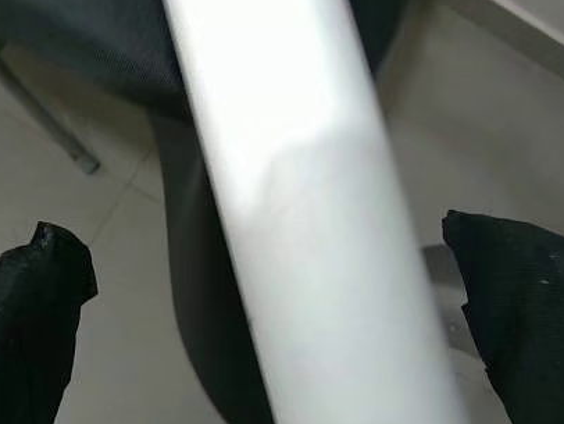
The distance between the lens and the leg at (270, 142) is 0.078 meters.
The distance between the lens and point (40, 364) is 0.078 meters.
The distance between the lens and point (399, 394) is 0.075 meters.
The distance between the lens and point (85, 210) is 0.730 meters.
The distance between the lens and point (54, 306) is 0.083 meters.
